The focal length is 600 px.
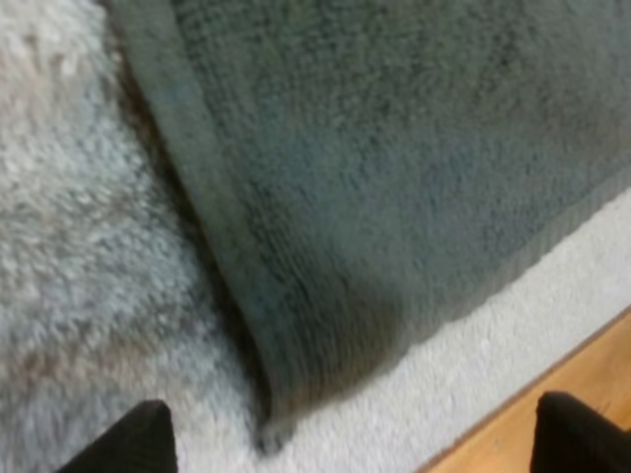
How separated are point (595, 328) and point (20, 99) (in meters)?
0.29

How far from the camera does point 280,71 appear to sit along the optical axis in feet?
0.35

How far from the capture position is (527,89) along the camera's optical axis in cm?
16.8

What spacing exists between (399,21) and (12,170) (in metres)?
0.08

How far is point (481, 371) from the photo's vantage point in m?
0.22

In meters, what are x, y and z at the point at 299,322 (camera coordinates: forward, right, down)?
(0.135, -0.007, 0.017)

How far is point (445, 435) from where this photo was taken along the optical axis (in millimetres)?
221

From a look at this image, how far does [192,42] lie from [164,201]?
0.03 m

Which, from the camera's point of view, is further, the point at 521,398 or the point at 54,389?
the point at 521,398

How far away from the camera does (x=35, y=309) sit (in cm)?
9.2

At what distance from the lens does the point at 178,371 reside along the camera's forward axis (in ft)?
0.39

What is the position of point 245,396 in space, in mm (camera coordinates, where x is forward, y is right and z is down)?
(134, -18, 33)

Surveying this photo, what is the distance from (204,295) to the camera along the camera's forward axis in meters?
0.11

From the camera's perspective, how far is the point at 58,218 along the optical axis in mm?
89

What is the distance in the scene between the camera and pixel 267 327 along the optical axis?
0.13m

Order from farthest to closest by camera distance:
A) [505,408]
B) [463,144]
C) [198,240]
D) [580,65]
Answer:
1. [505,408]
2. [580,65]
3. [463,144]
4. [198,240]

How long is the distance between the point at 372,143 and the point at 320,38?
1.13 inches

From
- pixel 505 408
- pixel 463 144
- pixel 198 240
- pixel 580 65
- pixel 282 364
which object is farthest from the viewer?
pixel 505 408

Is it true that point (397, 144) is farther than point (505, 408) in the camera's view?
No

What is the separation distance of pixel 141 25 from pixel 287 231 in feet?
0.17

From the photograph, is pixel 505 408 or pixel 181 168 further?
pixel 505 408

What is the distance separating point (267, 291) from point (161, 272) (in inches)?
1.05

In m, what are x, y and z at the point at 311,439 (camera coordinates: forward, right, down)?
(0.160, -0.005, 0.051)
